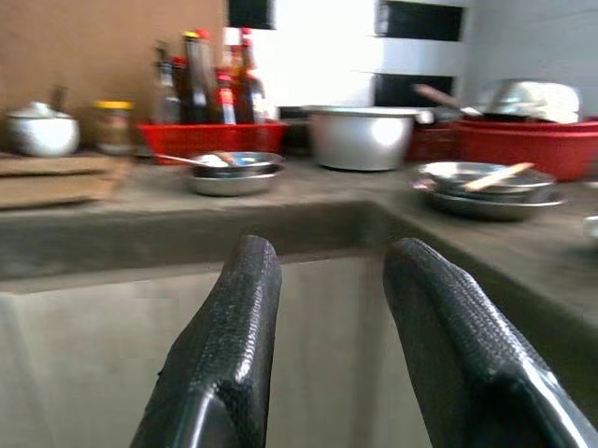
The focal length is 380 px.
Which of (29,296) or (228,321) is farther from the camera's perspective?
(29,296)

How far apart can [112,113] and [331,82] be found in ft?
1.860

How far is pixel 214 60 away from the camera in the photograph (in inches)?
37.10

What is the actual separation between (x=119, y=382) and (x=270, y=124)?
1.800ft

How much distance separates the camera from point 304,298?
57.6 centimetres

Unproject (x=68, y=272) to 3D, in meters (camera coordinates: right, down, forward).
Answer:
(-0.287, 0.067, 0.474)

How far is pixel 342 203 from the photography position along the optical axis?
1.779 ft

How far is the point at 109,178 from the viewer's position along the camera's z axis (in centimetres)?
62.2

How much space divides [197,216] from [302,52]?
2.291 ft

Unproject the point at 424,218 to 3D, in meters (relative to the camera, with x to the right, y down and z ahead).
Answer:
(0.154, 0.000, 0.466)

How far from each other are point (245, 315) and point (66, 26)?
104.0 cm

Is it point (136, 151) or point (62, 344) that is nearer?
point (62, 344)

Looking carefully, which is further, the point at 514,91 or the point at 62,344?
the point at 514,91

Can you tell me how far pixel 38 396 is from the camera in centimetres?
52.0

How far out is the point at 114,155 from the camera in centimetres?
87.8

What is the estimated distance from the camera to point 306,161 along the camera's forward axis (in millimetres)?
849

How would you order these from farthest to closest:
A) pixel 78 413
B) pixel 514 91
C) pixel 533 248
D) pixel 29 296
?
1. pixel 514 91
2. pixel 78 413
3. pixel 29 296
4. pixel 533 248

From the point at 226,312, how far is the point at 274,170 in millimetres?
519

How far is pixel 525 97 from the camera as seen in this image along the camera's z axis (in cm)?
69.1

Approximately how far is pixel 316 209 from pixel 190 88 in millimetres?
461

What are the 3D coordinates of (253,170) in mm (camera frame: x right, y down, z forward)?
(-65, -71, 555)

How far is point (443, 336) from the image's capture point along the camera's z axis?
0.065 metres

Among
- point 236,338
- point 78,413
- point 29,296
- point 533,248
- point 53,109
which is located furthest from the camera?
point 53,109
